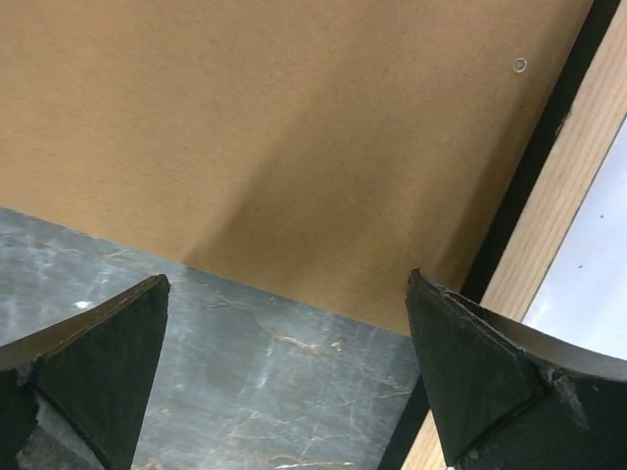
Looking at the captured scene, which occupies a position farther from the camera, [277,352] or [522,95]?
[277,352]

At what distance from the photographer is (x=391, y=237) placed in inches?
6.05

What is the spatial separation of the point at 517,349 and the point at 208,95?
0.121m

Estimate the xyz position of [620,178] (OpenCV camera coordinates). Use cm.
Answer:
(10.1, -1.8, 14.3)

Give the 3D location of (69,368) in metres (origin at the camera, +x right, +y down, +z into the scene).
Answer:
(-0.048, 0.026, 0.080)

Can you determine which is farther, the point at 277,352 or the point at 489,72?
the point at 277,352

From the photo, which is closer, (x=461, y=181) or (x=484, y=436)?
(x=484, y=436)

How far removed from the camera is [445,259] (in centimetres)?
15.4

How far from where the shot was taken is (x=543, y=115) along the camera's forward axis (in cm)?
14.0

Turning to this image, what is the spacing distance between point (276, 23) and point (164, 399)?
0.509 feet

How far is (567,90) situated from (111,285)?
0.177 meters

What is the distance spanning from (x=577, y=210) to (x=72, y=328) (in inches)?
6.10

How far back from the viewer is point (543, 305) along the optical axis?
156 mm

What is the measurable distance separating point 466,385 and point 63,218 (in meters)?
0.153

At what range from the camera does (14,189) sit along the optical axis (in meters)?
0.159

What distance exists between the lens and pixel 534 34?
13.4 cm

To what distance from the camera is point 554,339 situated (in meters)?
0.092

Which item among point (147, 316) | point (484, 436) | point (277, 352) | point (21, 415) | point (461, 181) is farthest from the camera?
point (277, 352)

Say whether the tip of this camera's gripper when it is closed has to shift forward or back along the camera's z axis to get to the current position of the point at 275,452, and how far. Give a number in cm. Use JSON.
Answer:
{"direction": "forward", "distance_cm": 3.1}

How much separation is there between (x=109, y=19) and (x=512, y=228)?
15.5 centimetres

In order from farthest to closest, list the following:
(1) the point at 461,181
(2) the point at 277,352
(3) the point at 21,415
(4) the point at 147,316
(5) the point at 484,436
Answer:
(2) the point at 277,352 → (1) the point at 461,181 → (4) the point at 147,316 → (5) the point at 484,436 → (3) the point at 21,415

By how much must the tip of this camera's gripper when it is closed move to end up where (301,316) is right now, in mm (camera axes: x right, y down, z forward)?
(5, 14, 15)

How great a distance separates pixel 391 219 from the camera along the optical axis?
15.2cm

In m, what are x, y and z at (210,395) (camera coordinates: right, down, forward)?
(-0.044, 0.068, 0.176)

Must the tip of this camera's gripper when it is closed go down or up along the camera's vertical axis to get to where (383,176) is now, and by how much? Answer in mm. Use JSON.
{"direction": "up", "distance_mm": 38}

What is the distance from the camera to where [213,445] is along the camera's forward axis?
182mm

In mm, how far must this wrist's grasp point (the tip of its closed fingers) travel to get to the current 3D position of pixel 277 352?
36
